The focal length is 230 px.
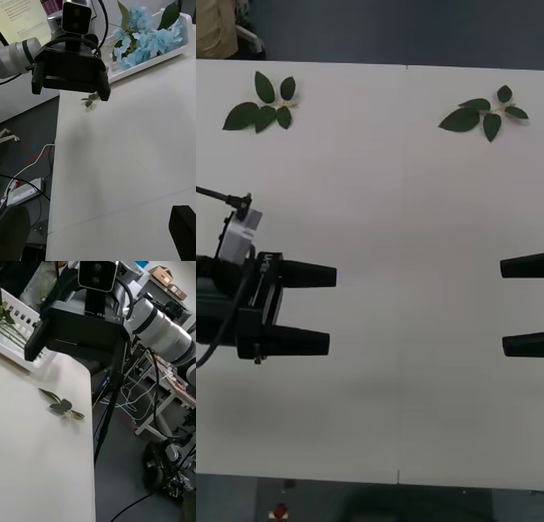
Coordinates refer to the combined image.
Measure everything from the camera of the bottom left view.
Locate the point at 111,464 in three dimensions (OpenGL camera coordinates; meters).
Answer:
(0.118, -0.629, -2.050)

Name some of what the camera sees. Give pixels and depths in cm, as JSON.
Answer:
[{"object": "white slotted tray", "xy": [16, 342], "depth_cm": 77.0}]

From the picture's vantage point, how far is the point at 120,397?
3.566 metres

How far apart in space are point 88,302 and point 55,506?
322 millimetres

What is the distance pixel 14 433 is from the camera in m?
0.447

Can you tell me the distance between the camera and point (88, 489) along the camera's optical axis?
1.517 ft

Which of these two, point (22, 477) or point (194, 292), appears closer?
point (22, 477)

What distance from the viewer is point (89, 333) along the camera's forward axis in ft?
0.999

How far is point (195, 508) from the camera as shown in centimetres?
9.7

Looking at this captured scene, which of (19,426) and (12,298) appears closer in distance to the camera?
(19,426)

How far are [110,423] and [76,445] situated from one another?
2147mm

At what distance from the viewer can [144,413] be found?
11.641ft

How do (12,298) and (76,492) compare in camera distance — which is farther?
(12,298)

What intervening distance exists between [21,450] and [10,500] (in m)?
0.104

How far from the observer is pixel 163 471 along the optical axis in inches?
82.89

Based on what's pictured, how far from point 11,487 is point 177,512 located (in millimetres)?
2214

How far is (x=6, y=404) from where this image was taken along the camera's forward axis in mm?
500

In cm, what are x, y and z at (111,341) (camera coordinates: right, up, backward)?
(1.8, 6.6, -30.6)
